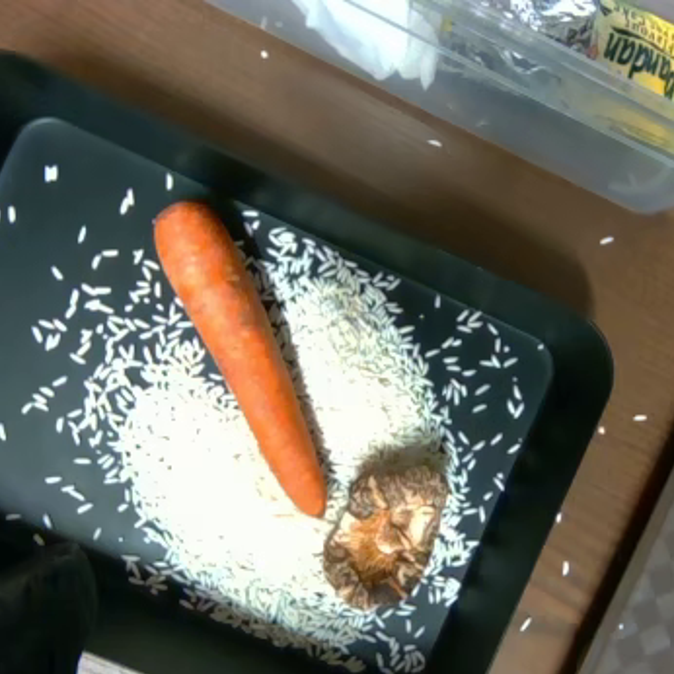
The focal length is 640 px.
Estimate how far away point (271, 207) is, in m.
0.261
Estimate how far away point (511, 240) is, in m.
0.282
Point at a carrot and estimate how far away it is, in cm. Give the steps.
Location: (201, 262)
Endpoints: (172, 205), (325, 510)
Span in the image = sqrt((325 - 172)**2 + (510 - 205)**2) = 341 px
Real span ~ 13.4 cm
Depth = focal length * real span / span in the image = 640 * 13.4 / 341 = 25.1 cm
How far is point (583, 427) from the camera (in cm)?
25.7
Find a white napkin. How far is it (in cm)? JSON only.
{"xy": [365, 39], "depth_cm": 23.8}
